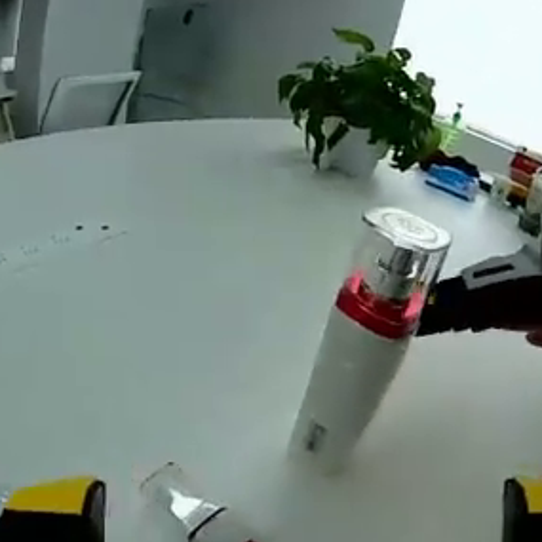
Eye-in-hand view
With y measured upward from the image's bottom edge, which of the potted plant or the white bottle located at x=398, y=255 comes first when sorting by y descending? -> the potted plant
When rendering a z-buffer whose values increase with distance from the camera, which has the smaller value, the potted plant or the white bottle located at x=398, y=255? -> the white bottle
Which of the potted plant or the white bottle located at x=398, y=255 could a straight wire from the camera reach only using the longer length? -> the potted plant
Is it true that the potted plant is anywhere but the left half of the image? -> yes
